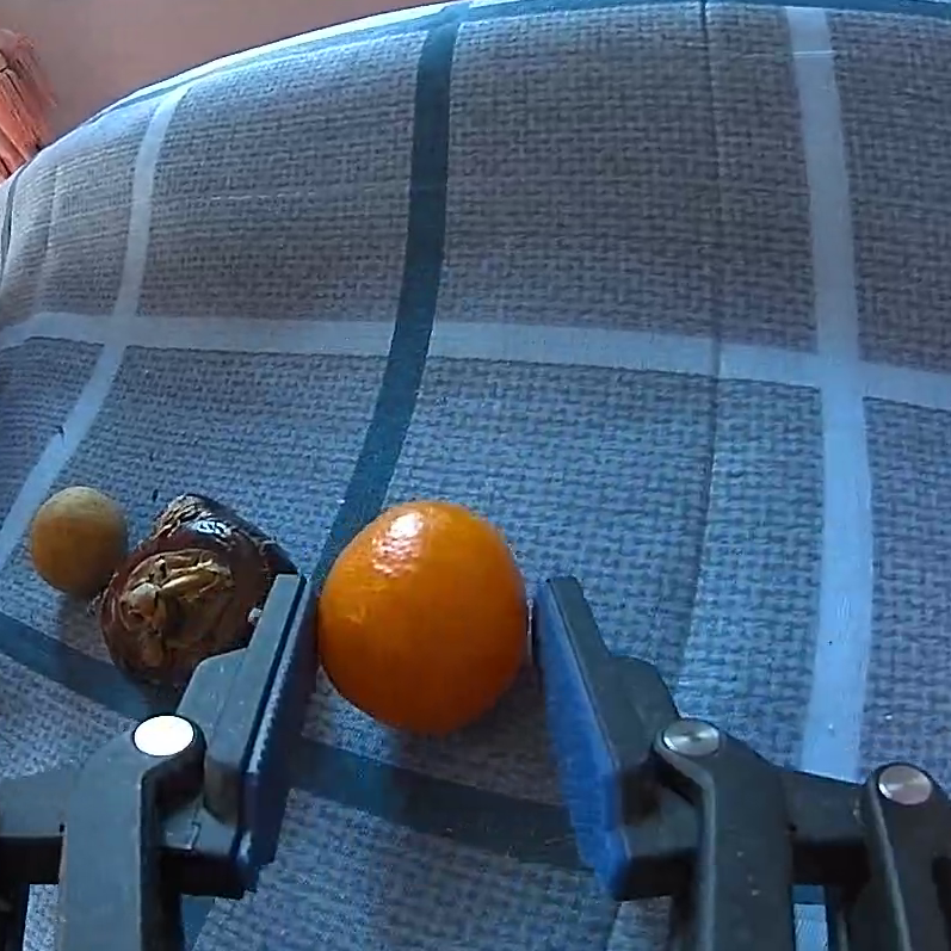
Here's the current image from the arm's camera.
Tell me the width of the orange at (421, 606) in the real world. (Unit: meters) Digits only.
0.033
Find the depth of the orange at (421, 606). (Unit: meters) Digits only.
0.103
